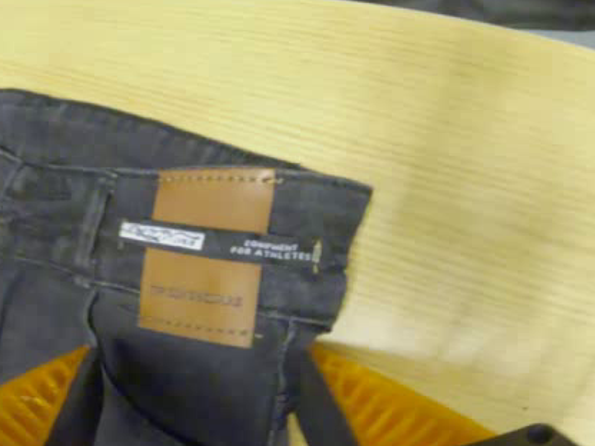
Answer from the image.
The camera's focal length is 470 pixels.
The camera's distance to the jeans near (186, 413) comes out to 161 millimeters.
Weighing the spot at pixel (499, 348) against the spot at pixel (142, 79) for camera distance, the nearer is the spot at pixel (499, 348).
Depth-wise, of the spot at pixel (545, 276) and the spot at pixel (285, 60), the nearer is the spot at pixel (545, 276).
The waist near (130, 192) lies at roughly 180 millimeters from the camera.
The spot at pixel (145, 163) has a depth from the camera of 183 millimeters.
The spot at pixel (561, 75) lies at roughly 159 millimeters from the camera.
